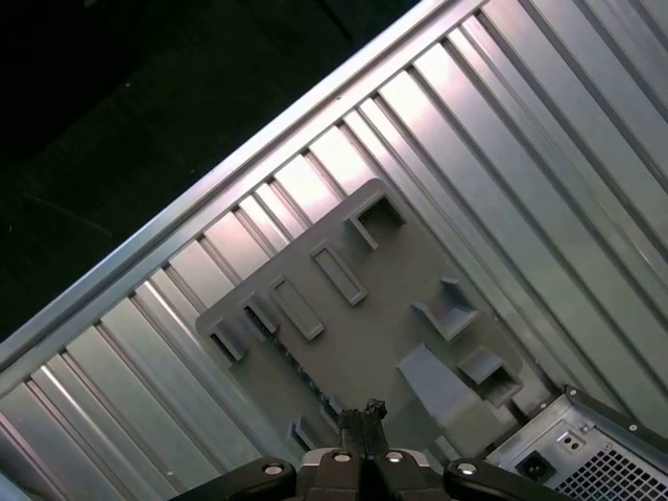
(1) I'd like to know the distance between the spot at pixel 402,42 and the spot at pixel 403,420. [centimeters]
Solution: 33.5 cm
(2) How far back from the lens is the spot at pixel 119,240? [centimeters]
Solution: 114.1 cm
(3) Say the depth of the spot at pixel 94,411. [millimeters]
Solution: 363 mm
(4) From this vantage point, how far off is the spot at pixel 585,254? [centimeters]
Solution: 37.2 cm
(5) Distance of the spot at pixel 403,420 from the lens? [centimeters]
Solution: 36.6 cm
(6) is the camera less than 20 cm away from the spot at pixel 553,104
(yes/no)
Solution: no
